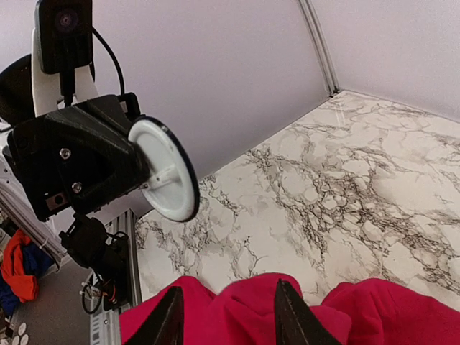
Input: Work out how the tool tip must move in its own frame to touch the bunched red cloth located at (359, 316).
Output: 13.1 centimeters to the right / 12.1 centimeters down / 4.4 centimeters forward
